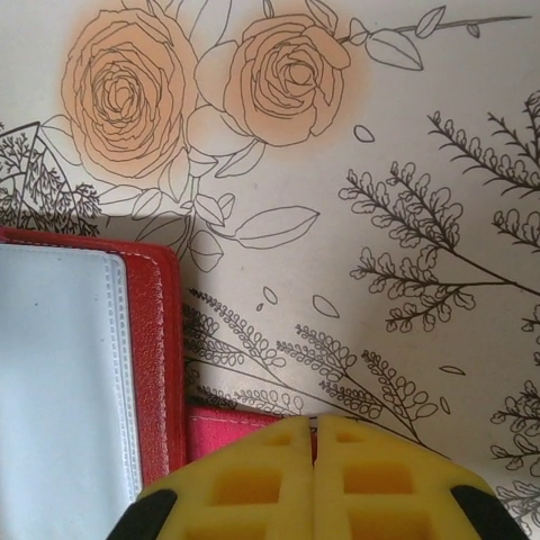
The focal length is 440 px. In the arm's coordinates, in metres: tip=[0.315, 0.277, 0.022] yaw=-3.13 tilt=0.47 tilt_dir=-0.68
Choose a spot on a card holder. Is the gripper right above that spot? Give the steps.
Card holder: pixel (37, 332)
Going straight down, the gripper lands at: (325, 419)
Offset right in the picture ~ -0.071 m
Offset up in the picture ~ 0.018 m
Picture right, in the arm's axes = (cos(yaw), sin(yaw)) = (cos(-3.13), sin(-3.13)) = (-1.000, -0.012)
Picture up, in the arm's axes = (-sin(yaw), cos(yaw)) = (0.012, -1.000)
Move = offset right * picture right + offset up * picture up = -0.071 * (-1.000, -0.012) + 0.018 * (0.012, -1.000) = (0.071, -0.017) m
Target = tip + move = (0.315, 0.277) + (0.071, -0.017) = (0.386, 0.260) m
Length of the move = sqrt(0.071**2 + (-0.017)**2) = 0.073 m
Lined up (within 0.02 m)? 0.073 >= 0.02, so no
